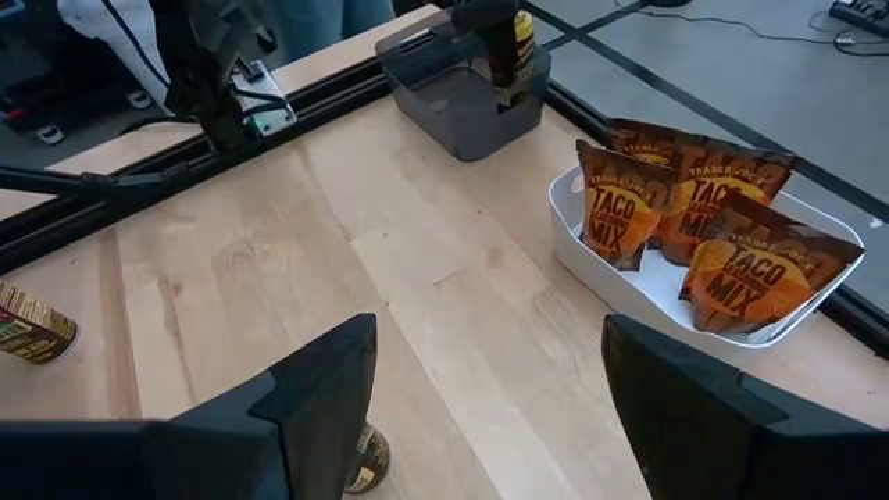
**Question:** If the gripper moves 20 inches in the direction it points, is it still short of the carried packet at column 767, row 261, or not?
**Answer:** no

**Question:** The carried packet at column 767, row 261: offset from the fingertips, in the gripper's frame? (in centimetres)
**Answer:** right 20.6 centimetres, down 5.6 centimetres, forward 18.3 centimetres

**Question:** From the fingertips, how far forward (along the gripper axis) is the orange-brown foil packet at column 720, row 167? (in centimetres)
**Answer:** 23.6 centimetres

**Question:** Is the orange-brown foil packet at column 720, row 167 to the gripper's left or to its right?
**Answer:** right

